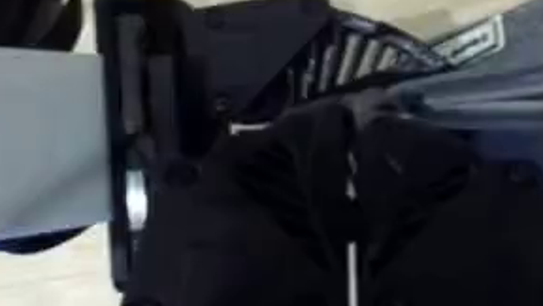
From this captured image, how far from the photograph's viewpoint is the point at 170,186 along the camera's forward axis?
148 millimetres

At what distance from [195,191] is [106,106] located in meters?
0.097

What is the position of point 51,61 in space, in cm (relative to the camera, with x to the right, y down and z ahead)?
(-6.7, -2.9, 21.9)

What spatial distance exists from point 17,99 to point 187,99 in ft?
0.179

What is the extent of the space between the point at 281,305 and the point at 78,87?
132 mm

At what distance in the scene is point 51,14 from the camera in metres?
0.288

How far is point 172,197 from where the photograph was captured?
0.144 m

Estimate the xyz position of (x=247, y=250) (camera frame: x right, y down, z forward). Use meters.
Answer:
(-0.004, 0.017, 0.129)

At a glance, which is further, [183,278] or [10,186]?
[10,186]

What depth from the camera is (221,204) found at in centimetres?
14.1

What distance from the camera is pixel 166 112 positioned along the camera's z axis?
9.08 inches

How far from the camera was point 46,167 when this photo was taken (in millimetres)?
215

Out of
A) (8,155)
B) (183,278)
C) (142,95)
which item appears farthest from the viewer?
(142,95)

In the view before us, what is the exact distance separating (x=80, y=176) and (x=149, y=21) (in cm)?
5.5

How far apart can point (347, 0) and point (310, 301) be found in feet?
0.832

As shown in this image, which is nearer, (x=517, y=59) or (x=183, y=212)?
(x=183, y=212)

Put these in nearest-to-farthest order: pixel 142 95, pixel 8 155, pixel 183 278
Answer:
pixel 183 278 → pixel 8 155 → pixel 142 95

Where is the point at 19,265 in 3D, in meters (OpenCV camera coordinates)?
(-0.168, 0.074, 0.499)

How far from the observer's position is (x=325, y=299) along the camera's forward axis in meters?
0.117

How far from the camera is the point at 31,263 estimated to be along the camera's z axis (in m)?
0.493

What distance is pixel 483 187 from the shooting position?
0.136 metres

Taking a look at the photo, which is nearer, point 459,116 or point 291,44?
point 459,116
